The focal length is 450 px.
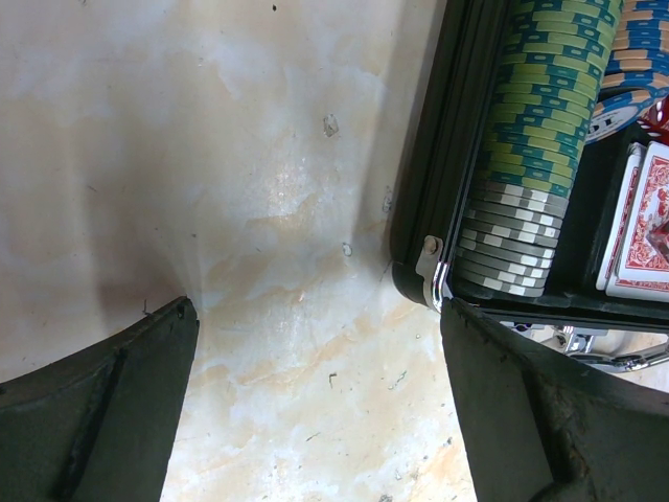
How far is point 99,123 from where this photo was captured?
128 mm

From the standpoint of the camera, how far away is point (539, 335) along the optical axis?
0.722 ft

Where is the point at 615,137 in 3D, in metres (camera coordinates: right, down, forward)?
(0.126, -0.051, 0.206)

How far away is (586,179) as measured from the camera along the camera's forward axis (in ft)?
0.688

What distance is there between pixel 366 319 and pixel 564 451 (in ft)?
0.379

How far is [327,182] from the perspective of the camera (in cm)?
16.7

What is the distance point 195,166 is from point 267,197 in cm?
2.6

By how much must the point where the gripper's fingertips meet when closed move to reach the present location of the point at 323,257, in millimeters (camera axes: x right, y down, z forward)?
(1, -17, 24)

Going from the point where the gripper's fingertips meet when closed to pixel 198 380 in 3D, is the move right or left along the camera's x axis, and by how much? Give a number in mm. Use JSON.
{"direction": "left", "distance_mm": 43}

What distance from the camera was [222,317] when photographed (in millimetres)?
159

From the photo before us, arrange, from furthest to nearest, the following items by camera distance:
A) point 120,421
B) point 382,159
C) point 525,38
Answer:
point 382,159, point 525,38, point 120,421

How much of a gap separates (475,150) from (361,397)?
11.3cm

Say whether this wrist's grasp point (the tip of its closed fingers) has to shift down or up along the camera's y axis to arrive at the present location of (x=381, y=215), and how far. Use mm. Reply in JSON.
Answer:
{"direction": "up", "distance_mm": 33}

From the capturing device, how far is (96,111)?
127 millimetres

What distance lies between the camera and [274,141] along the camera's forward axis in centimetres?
15.4

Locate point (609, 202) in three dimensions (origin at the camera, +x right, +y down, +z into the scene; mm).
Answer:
(124, -22, 207)

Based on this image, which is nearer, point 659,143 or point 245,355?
point 245,355

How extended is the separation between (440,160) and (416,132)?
0.97 inches

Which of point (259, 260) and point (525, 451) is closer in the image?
point (525, 451)

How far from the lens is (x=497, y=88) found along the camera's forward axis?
0.513 ft

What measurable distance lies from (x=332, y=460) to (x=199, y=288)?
0.333 ft

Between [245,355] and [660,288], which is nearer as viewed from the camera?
[245,355]

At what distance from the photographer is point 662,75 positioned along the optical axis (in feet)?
0.563

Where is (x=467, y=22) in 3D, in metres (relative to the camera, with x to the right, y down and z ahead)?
(0.046, -0.080, 0.158)

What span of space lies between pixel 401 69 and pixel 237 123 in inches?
2.68

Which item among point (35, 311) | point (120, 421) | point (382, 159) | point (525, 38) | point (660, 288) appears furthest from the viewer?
point (660, 288)

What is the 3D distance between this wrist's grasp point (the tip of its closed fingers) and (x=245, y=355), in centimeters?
3.7
